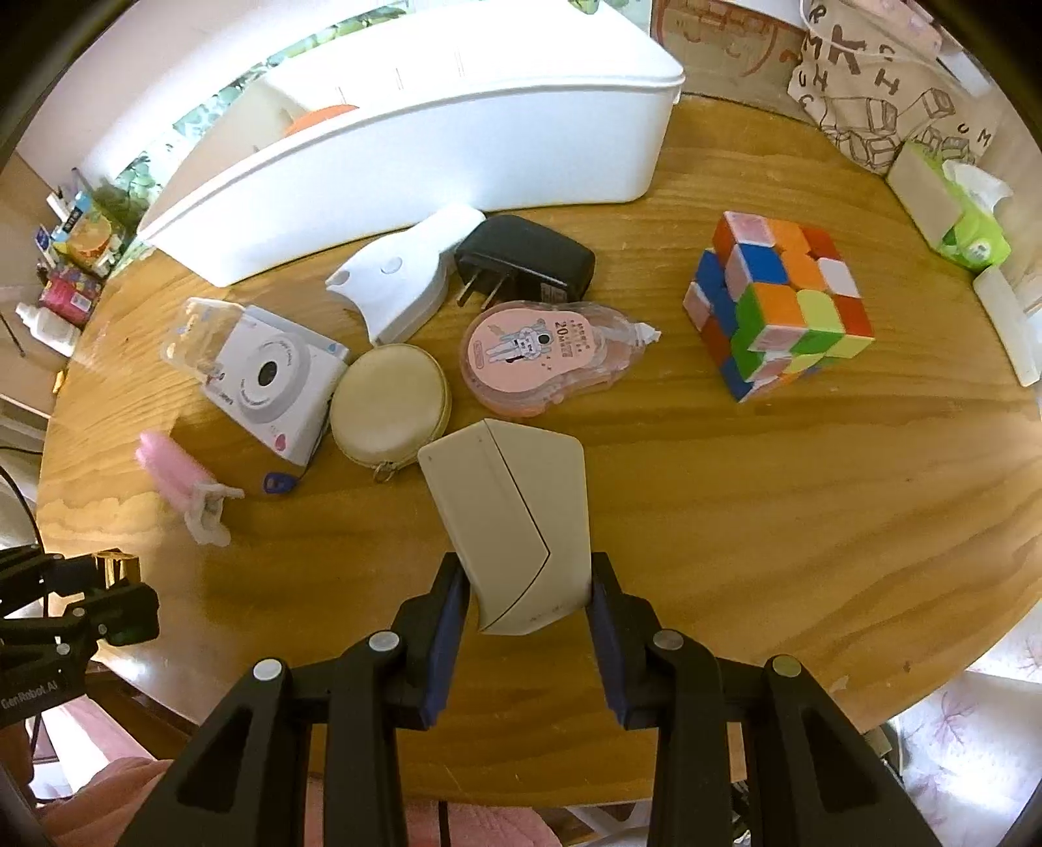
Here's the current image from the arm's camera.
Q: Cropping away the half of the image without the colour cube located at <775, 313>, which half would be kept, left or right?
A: Right.
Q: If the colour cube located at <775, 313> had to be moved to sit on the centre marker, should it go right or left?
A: Left.
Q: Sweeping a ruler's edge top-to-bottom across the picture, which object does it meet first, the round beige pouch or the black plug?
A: The black plug.
